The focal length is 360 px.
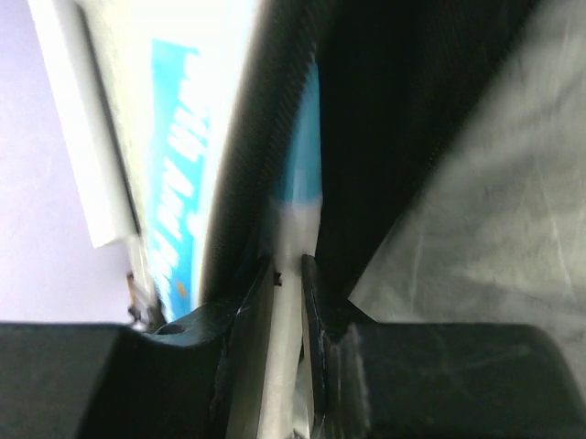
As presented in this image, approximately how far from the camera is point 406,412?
2.9 cm

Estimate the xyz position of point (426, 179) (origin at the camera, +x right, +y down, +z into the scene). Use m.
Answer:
(0.043, -0.013, 0.123)

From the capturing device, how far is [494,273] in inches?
4.33

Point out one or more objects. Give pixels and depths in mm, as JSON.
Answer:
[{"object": "racket", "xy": [295, 215], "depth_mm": 132}]

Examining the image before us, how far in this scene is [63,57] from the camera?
55.2 cm

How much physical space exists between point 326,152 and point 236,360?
0.094 m

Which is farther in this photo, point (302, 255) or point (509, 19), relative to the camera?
point (302, 255)

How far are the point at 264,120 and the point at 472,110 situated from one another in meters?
0.063

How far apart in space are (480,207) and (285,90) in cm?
7.0

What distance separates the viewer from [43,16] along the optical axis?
551 mm

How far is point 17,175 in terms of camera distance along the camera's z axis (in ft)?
2.118

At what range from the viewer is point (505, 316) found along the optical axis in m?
0.110

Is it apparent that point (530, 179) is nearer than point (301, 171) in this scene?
Yes

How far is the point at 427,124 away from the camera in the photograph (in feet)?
0.386

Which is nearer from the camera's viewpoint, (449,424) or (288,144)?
(449,424)

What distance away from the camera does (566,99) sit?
8.6 cm

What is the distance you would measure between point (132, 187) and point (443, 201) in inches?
20.77

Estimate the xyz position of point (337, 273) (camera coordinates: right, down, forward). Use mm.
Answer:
(17, 25, 161)
